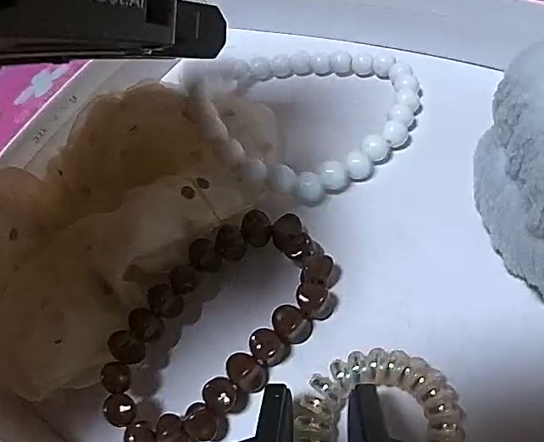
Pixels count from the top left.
Hey, which is nearer the camera, the point at x=408, y=320 or the point at x=242, y=253?
point at x=408, y=320

Distance, the point at x=249, y=19 to the point at x=318, y=441? Give it in m. Number only.
0.209

Which one's nearer, the point at x=249, y=19 or the point at x=218, y=379?
point at x=218, y=379

Along the viewing direction, how far away is the point at x=341, y=59? Give it in m. Number only.
0.213

